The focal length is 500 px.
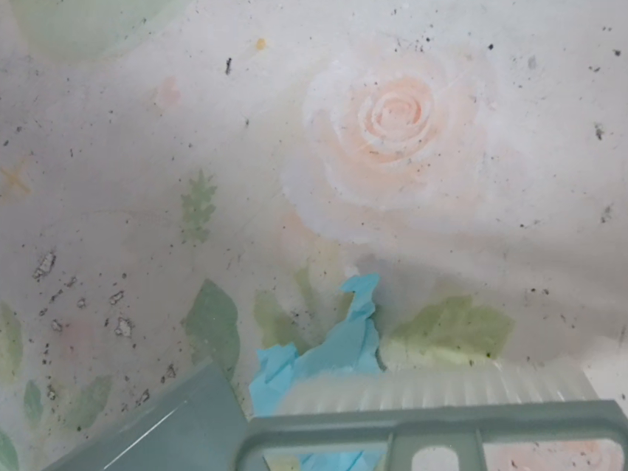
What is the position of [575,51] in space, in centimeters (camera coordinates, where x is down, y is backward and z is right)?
(-7.0, -18.0, 10.5)

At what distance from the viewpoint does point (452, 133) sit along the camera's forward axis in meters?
0.203

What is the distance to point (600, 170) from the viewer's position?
169mm

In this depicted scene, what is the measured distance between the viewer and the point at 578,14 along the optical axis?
18.1cm

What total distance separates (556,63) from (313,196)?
0.120 metres

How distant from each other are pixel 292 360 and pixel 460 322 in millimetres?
78

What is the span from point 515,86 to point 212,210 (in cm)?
15.6

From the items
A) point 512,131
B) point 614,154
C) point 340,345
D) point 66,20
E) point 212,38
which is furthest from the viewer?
point 66,20

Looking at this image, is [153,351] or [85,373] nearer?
[153,351]

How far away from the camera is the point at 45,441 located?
302mm

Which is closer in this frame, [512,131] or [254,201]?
[512,131]

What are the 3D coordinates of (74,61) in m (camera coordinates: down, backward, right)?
(-0.097, -0.337, -0.135)

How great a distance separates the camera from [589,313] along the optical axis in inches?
6.51

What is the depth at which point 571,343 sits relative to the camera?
0.168 meters

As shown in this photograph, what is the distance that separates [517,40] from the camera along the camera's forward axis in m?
0.193

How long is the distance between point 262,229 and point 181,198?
0.172 ft

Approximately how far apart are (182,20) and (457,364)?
0.748ft

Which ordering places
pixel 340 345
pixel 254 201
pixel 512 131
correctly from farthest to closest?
pixel 254 201
pixel 340 345
pixel 512 131

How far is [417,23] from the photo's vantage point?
0.219 meters

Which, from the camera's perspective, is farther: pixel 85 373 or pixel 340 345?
pixel 85 373

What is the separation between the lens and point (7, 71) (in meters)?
0.368

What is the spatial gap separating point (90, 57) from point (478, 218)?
0.253 meters

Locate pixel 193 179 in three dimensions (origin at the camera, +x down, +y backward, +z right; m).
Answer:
(-0.027, -0.275, -0.057)
